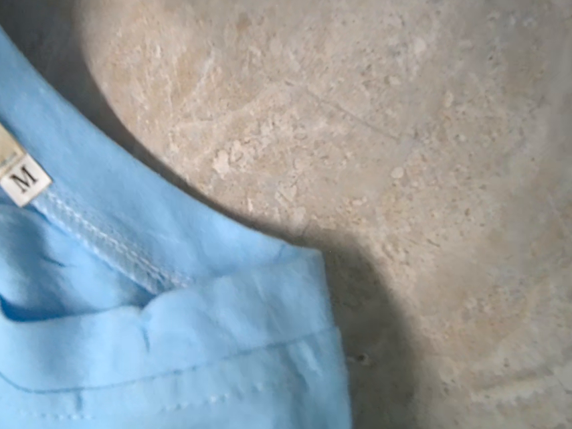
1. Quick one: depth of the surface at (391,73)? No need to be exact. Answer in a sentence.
Its depth is about 104 mm.
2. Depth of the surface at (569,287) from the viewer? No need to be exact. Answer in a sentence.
The surface at (569,287) sits about 101 mm away.
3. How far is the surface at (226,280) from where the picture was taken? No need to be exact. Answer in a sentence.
That's 91 mm.
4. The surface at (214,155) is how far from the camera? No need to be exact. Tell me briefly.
About 106 mm from the camera.
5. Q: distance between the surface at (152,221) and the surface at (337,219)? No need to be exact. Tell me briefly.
Close to 41 mm.
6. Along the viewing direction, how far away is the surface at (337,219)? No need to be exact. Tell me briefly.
104 mm.
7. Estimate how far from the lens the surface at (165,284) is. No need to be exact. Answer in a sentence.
It's roughly 94 mm from the lens.
